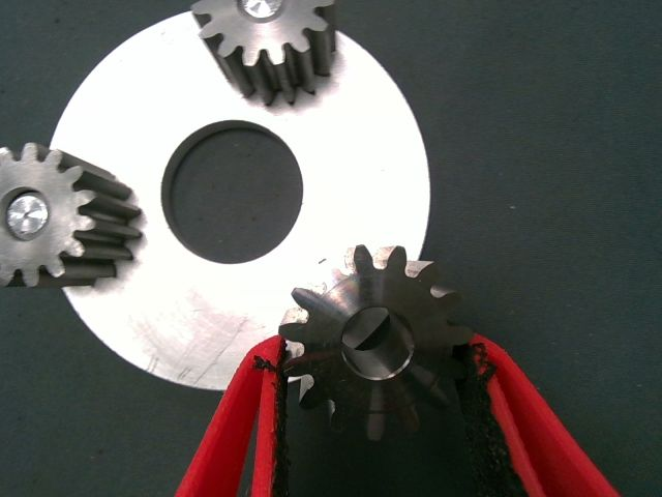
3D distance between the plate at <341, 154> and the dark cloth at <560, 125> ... 3.3 inches
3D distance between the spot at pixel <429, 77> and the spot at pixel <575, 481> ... 5.3 inches
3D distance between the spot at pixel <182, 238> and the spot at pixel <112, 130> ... 1.8 inches
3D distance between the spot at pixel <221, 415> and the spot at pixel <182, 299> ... 3.1 inches
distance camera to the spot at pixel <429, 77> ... 6.0 inches
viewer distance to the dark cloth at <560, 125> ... 5.9 inches
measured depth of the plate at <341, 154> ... 5.6 inches
